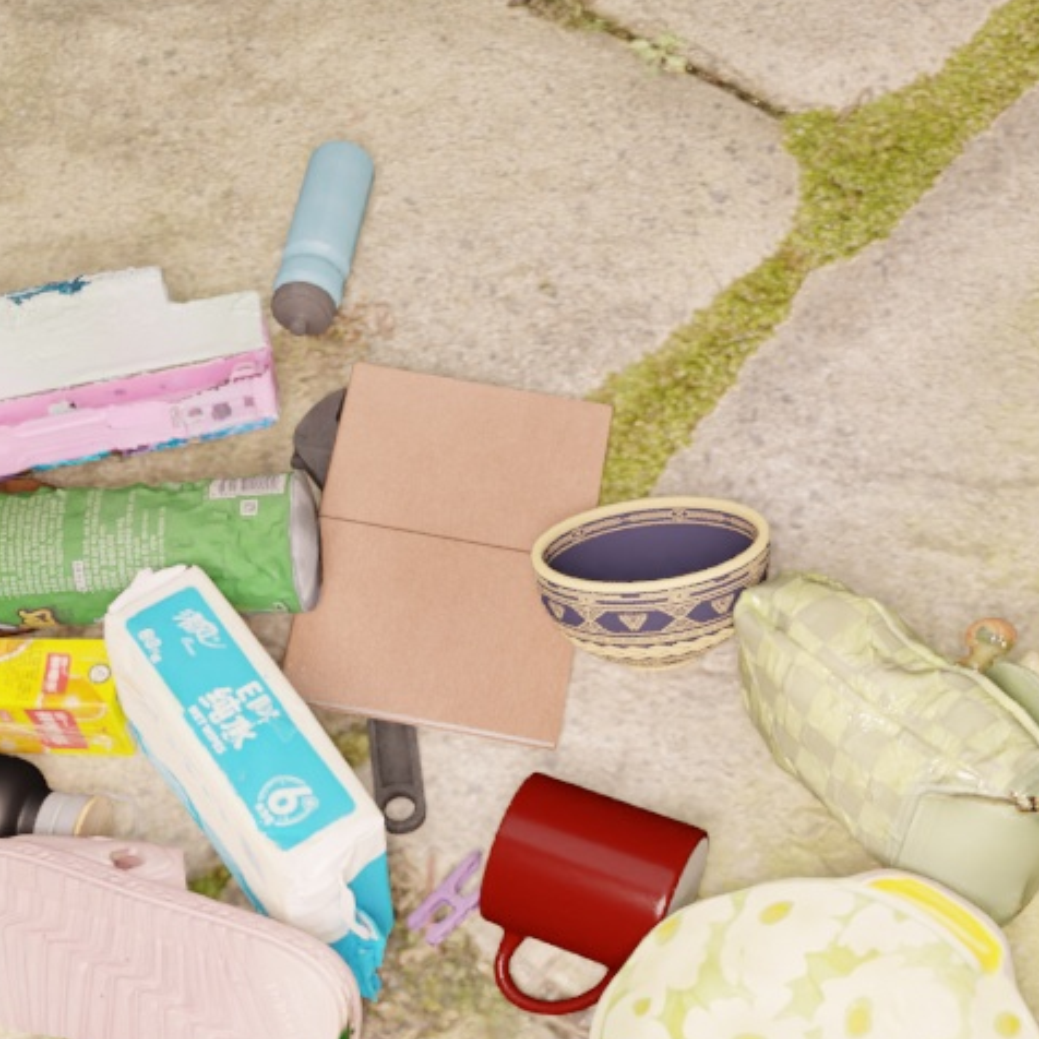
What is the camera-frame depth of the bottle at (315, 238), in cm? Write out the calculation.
Opposite edges: (348, 141), (297, 334)
True size across the line of sight: about 11.4 cm
Size in the image = sqrt((348 - 297)^2 + (334 - 141)^2) = 200 px
Focal length: about 2000 px
Depth = focal length * true size / size in the image = 2000 * 11.4 / 200 = 114.0 cm
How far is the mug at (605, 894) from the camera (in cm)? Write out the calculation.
Opposite edges: (610, 796), (534, 1014)
True size across the line of sight: about 10.5 cm
Size in the image = sqrt((610 - 534)^2 + (1014 - 796)^2) = 231 px
Depth = focal length * true size / size in the image = 2000 * 10.5 / 231 = 90.9 cm
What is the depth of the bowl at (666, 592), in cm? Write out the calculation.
Opposite edges: (533, 571), (769, 571)
True size across the line of sight: about 11.5 cm
Size in the image = 769 - 533 = 236 px
Depth = focal length * true size / size in the image = 2000 * 11.5 / 236 = 97.5 cm
